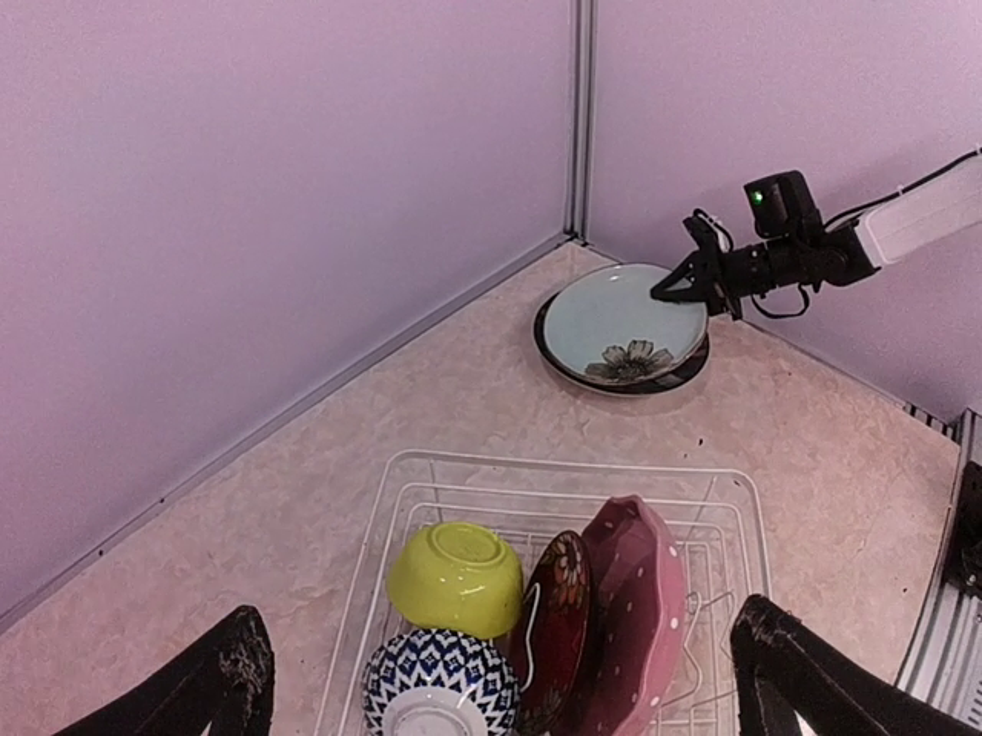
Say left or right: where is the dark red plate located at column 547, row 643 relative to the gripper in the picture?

right

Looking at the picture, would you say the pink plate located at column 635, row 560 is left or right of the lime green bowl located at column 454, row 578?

right

